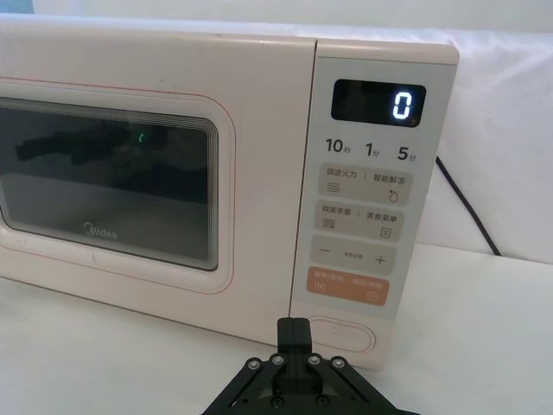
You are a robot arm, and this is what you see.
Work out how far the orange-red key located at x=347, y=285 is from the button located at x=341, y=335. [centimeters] roughly 4.7cm
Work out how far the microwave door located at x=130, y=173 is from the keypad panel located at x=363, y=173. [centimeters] roughly 18.4cm
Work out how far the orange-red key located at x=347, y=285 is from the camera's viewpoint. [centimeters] Around 25.5cm.
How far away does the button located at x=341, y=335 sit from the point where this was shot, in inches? Close to 10.7in.
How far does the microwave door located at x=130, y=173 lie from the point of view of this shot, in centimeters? I'd say 27.6cm.
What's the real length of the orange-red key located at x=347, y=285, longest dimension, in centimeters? I'd guess 6.0cm.
